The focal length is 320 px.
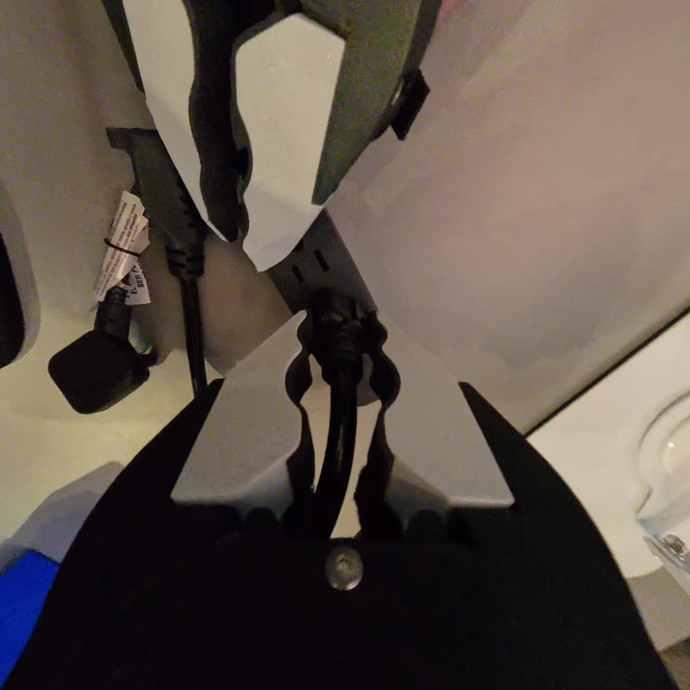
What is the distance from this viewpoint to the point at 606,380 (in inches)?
7.52

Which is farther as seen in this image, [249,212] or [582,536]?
[249,212]

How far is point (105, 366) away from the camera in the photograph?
0.493 ft

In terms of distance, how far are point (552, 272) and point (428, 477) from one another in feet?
0.518

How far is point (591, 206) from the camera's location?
163 millimetres

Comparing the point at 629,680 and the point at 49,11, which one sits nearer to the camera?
the point at 629,680

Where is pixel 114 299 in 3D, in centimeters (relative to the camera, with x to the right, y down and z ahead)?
(-11.2, -2.2, 15.5)

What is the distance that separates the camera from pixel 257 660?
4.0 cm

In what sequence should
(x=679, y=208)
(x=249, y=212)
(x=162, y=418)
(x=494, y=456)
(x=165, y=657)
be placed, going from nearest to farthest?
(x=165, y=657), (x=494, y=456), (x=249, y=212), (x=679, y=208), (x=162, y=418)

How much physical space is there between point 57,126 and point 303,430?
0.632 feet

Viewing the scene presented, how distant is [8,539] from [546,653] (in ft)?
1.226

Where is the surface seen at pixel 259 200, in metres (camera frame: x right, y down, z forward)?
(-0.029, -0.049, 0.109)

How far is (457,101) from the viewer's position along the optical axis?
148 millimetres

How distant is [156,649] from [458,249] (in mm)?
179

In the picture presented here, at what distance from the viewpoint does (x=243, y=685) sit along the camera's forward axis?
1.52 inches

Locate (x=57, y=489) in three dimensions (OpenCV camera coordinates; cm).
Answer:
(-20.9, 10.4, 23.1)

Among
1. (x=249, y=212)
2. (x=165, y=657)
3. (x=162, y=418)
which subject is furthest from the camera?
(x=162, y=418)

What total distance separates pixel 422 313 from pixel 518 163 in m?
0.085

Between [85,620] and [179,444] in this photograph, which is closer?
[85,620]

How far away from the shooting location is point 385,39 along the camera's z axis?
2.54 inches

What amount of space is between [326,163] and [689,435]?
26.0 centimetres

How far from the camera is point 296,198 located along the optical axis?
10.2 cm

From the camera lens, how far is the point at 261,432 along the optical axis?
0.076 metres
